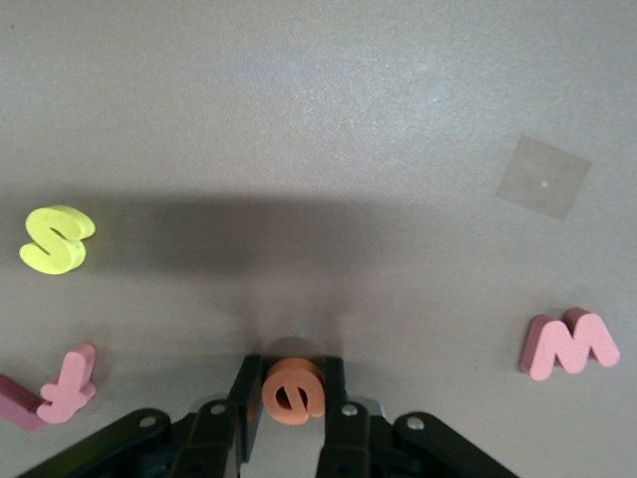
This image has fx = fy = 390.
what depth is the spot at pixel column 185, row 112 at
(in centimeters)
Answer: 13.9 centimeters
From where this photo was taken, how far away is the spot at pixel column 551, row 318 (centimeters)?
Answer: 15.6 centimeters
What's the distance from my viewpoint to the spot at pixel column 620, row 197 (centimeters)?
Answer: 14.8 centimeters
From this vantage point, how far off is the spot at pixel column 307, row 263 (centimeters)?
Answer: 15.1 centimeters
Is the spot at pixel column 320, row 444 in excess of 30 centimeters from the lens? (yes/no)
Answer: no
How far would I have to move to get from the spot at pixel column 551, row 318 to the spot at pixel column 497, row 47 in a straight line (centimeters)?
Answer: 10.7 centimeters
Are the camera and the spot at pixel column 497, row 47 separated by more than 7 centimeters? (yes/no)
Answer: yes
